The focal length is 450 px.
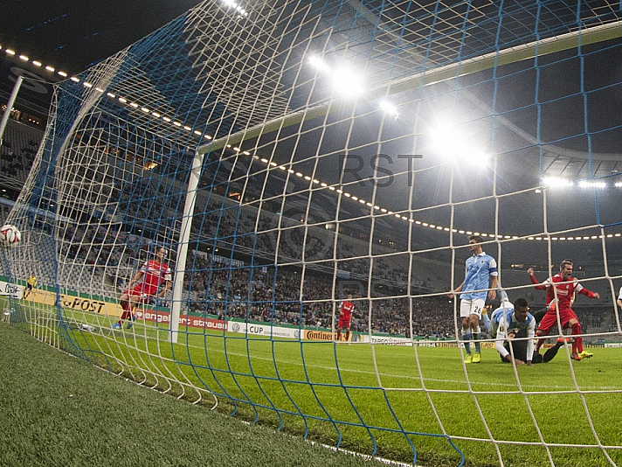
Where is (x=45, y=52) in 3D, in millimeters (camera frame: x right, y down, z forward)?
(-10348, -7072, 17196)

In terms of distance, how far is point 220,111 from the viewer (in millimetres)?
4063

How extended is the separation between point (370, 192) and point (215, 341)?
1509cm

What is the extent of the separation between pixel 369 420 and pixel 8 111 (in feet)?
23.2

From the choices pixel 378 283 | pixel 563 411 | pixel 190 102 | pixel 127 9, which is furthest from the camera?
pixel 378 283

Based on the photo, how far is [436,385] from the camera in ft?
12.8

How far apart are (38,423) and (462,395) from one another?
2.58 metres

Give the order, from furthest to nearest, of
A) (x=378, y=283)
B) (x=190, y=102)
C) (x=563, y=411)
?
(x=378, y=283), (x=190, y=102), (x=563, y=411)

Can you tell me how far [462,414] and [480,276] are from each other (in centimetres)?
279

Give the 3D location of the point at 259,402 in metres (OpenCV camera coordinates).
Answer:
(-0.31, 1.03, 2.72)

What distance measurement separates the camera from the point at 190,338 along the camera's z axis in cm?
855

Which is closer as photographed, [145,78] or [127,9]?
[145,78]

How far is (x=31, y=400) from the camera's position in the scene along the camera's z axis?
6.88ft

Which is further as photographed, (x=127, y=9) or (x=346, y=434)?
(x=127, y=9)

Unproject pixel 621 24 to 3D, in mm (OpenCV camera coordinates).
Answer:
(1554, -1048, 2276)

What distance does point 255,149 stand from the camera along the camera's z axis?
2.90 m

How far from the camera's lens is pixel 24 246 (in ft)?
16.6

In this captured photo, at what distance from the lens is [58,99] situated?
5.53m

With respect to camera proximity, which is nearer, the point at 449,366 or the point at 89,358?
the point at 89,358

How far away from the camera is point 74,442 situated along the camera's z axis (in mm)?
1607

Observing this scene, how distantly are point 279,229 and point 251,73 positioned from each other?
6.14 feet

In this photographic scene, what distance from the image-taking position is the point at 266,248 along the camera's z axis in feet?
75.0

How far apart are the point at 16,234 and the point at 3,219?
1900 centimetres
